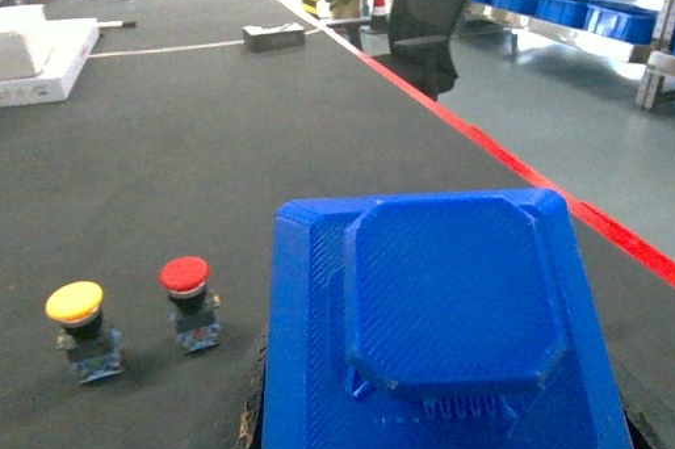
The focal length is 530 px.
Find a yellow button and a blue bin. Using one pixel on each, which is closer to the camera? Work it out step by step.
Yellow button: at (74, 301), depth ≈ 39.4 cm
Blue bin: at (441, 386), depth ≈ 5.9 cm
Compare the depths: 5.9 < 39.4
Answer: blue bin
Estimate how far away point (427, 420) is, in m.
0.064
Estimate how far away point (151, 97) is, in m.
1.014
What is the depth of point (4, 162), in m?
0.786
